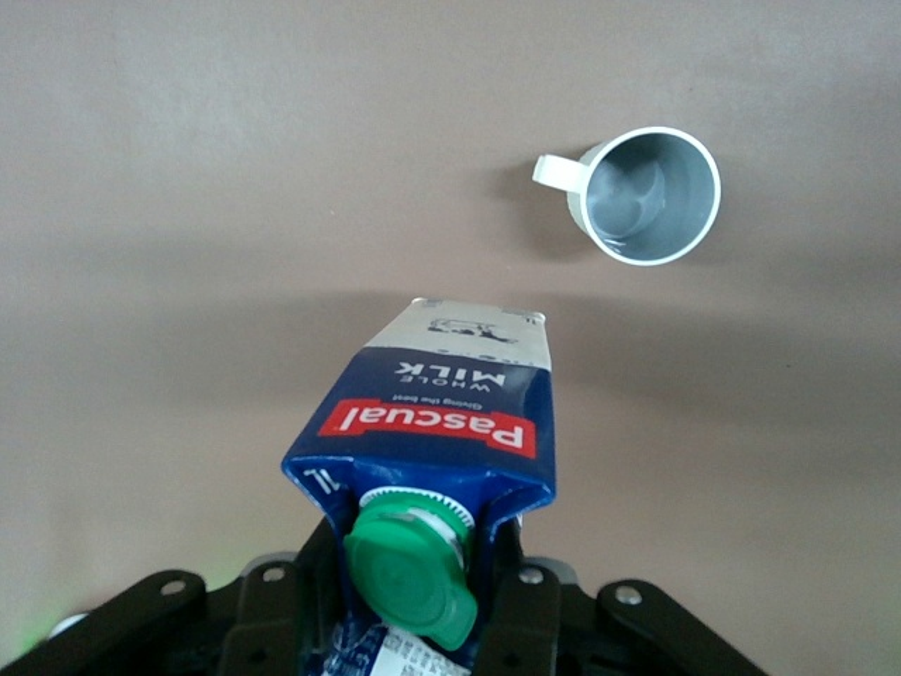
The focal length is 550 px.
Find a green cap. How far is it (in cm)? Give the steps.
Pixel: (408, 541)
Opposite edges: (403, 491), (416, 632)
Span in the image = √((416 − 403)² + (632 − 491)²) = 142 px
Actual span ≈ 3.4 cm
Distance = focal length × actual span ÷ span in the image = 550 × 3.4 ÷ 142 = 13.2 cm
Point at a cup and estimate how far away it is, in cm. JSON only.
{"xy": [642, 190], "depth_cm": 41.6}
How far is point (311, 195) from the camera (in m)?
0.438
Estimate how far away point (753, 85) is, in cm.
39.1
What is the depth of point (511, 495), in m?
0.131
